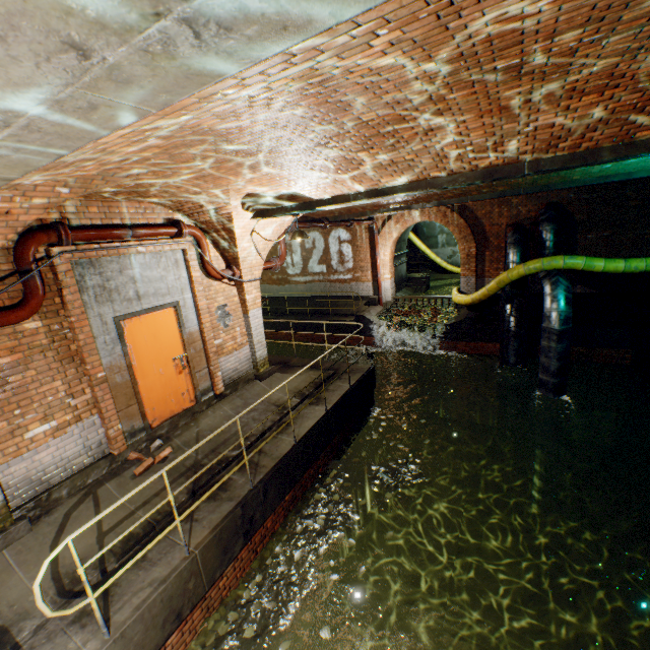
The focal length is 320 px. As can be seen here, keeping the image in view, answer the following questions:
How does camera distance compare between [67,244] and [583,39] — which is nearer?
[583,39]

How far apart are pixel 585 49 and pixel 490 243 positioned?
12.4 m

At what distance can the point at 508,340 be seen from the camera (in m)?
10.9

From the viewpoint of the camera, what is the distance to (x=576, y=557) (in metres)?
8.88

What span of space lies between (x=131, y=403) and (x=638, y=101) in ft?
25.0

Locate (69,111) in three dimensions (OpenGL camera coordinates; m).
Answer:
(-0.88, 0.74, -1.13)

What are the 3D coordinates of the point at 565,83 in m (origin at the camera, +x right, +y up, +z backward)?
(1.95, 1.96, -2.64)

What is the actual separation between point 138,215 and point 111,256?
0.95 metres

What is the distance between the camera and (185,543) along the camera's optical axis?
420cm

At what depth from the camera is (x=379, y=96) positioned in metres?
2.50

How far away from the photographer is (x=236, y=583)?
5016mm

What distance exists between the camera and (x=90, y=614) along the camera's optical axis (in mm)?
3648

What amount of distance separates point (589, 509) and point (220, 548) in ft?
36.9

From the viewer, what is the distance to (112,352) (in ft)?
17.6

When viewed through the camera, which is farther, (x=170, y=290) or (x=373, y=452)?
(x=373, y=452)

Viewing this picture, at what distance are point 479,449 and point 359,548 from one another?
21.4ft

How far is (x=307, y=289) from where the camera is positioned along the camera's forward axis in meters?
18.4

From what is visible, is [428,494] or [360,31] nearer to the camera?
[360,31]

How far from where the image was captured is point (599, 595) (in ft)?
26.1

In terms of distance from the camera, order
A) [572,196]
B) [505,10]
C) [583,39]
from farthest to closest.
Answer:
[572,196]
[583,39]
[505,10]

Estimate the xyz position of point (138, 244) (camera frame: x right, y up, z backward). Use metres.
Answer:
(-3.22, 1.40, -5.62)

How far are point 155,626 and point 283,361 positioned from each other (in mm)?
7376

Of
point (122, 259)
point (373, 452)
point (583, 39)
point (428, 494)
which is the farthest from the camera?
point (428, 494)
